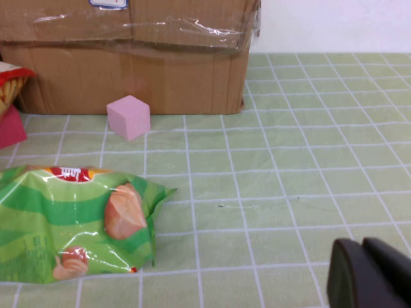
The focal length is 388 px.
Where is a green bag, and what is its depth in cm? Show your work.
Position in the image: (64, 221)
Endpoints: (86, 274), (88, 167)
Apparent size = sqrt((88 - 86)^2 + (274 - 167)^2) = 107 px
Actual size ≈ 8.9 cm
Distance from the camera = focal length * actual size / apparent size = 388 * 8.9 / 107 = 32.3 cm
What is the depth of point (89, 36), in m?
0.42
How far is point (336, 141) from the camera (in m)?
0.48
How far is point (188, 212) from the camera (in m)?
0.39
